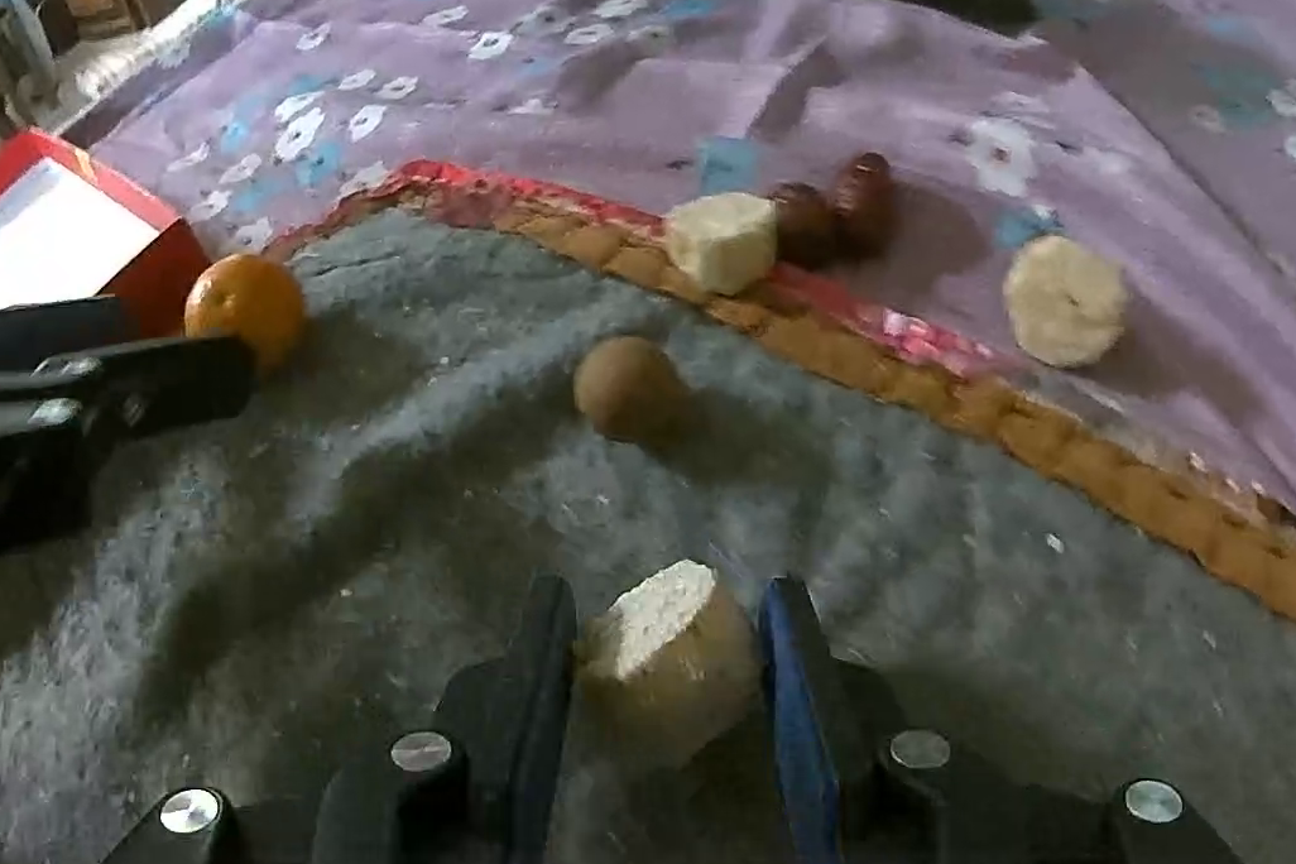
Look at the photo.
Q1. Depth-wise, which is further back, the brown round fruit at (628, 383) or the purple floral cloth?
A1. the purple floral cloth

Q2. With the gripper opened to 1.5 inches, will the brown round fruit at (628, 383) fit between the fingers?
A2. yes

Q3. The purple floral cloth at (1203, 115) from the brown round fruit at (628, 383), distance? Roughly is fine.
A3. roughly 10 inches

